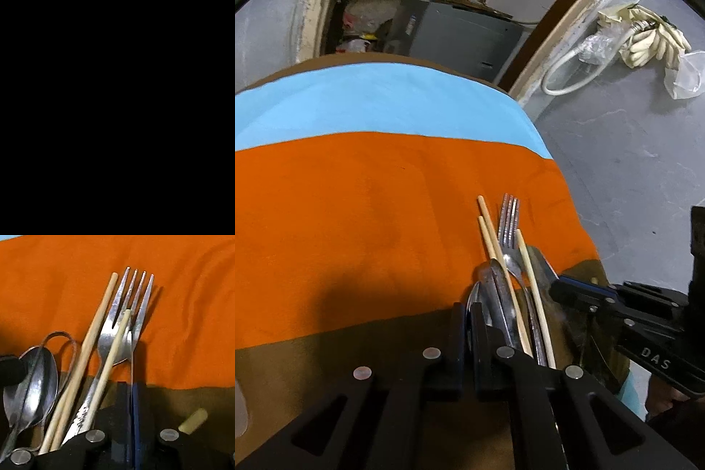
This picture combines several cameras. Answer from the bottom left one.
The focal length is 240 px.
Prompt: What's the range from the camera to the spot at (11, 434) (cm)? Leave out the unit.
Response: 14.6

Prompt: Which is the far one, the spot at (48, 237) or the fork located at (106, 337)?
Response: spot at (48, 237)

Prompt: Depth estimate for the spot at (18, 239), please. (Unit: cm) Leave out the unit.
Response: 24.7

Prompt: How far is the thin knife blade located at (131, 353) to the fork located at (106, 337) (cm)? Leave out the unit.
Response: 2.0

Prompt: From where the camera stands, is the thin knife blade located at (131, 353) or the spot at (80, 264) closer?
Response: thin knife blade located at (131, 353)

